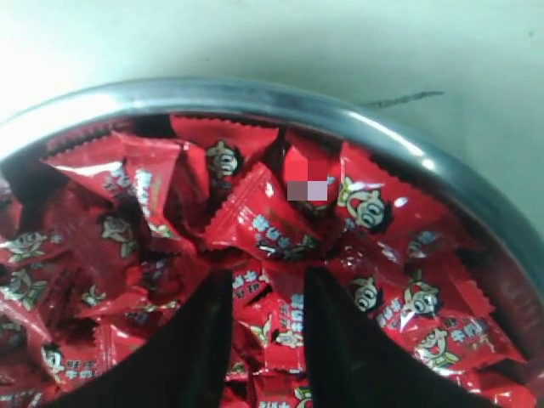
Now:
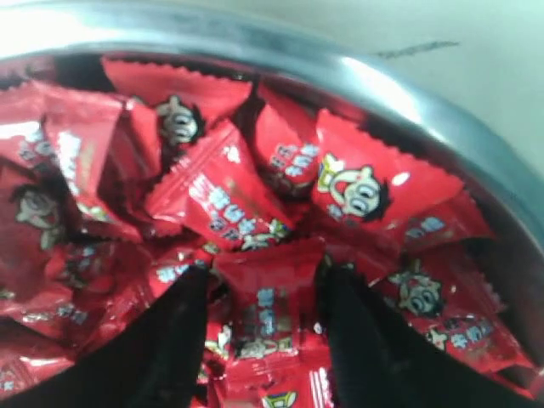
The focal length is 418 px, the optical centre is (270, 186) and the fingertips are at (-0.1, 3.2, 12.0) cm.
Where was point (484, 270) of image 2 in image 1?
[475, 278]
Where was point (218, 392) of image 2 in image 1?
[257, 385]
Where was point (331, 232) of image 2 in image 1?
[348, 243]
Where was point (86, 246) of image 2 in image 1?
[158, 261]
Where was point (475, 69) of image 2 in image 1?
[460, 114]
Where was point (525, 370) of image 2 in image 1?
[517, 363]
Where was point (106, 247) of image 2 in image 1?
[173, 260]
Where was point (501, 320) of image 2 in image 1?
[493, 319]
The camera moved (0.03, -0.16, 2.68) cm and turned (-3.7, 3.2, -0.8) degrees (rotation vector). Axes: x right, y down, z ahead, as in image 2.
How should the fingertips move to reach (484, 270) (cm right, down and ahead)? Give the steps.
Same point in image 1: (475, 278)
Lens distortion: small
Without the rotation = (475, 278) rotated by (3.7, -3.2, 0.8) degrees = (443, 251)
Parallax in x = 443 - 484 = -41 px
Pixels from centre = 443 - 270 = 173 px
Depth = (focal length * move right - pixels from centre * move ahead) / parallax = (418 * 0.03 - 173 * 2.68) / (-41) = (12.54 - 463.64) / (-41) = -451.1 / (-41) = 11.0 cm
Right of the camera = (x - centre x) * depth / focal length = (484 - 270) * 11.0 / 418 = 5.6 cm
Down from the camera = (y - centre y) * depth / focal length = (270 - 186) * 11.0 / 418 = 2.2 cm
Offset = (right, down, depth) - fingertips = (5.6, 2.2, 11.0) - (-0.1, 3.2, 12.0) = (5.7, -1.0, -1.0) cm
Would closing now pinch that exact spot? no
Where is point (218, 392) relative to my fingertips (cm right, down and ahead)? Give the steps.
Same point in image 1: (257, 385)
Lens distortion: small
Without the rotation = (257, 385) rotated by (3.7, -3.2, 0.8) degrees = (232, 353)
Parallax in y = 353 - 392 = -39 px
Pixels from centre = 353 - 186 = 167 px
Depth = (focal length * move down - pixels from centre * move ahead) / parallax = (418 * (-0.16) - 167 * 2.68) / (-39) = (-66.88 - 447.56) / (-39) = -514.44 / (-39) = 13.2 cm
Right of the camera = (x - centre x) * depth / focal length = (218 - 270) * 13.2 / 418 = -1.6 cm
Down from the camera = (y - centre y) * depth / focal length = (392 - 186) * 13.2 / 418 = 6.5 cm
Offset = (right, down, depth) - fingertips = (-1.6, 6.5, 13.2) - (-0.1, 3.2, 12.0) = (-1.5, 3.3, 1.2) cm
Would closing now pinch that exact spot? no
